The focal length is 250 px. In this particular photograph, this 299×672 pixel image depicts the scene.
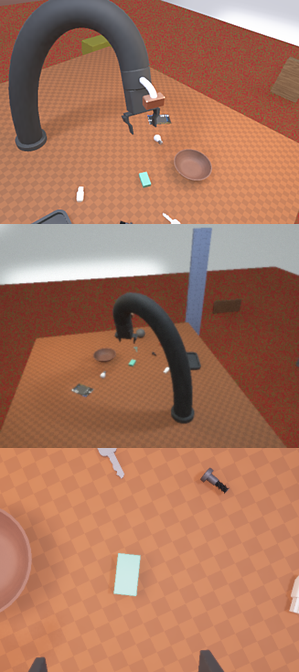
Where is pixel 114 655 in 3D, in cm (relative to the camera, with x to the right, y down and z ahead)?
(-3.8, 10.1, 25.8)

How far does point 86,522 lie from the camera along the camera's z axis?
271 mm

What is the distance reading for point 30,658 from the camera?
0.815ft

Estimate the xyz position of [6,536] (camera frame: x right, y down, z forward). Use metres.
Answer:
(-0.157, -0.025, 0.255)

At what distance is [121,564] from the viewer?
0.844 ft

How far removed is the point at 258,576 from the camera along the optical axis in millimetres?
282

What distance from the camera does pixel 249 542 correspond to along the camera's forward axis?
285mm

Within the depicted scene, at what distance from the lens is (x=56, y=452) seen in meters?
0.277

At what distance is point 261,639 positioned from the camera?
0.274 m

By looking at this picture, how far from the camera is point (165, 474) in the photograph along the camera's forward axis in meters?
0.286

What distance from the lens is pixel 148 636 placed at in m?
0.263
